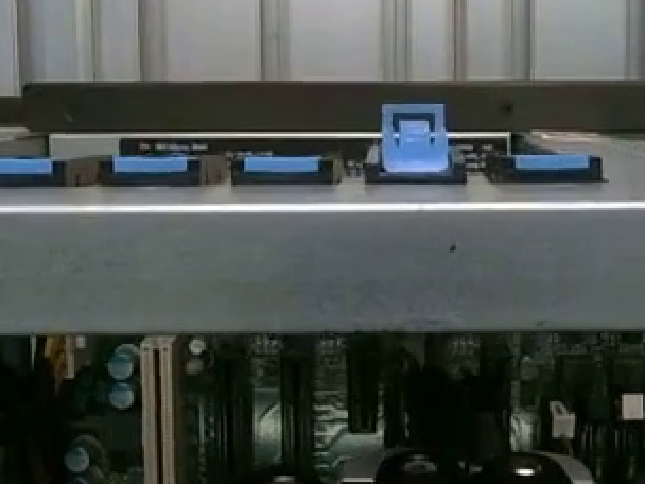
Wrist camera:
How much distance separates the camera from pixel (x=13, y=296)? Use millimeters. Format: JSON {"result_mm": 111}
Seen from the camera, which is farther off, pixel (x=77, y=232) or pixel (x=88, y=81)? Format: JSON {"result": "pixel (x=88, y=81)"}
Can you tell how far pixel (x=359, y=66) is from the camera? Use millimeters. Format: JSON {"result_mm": 267}
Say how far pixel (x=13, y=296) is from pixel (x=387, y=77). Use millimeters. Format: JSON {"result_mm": 177}
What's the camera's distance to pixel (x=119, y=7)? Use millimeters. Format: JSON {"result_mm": 269}
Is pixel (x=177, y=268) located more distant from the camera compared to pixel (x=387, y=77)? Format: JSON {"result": false}
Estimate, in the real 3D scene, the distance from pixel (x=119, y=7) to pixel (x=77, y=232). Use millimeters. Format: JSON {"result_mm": 180}
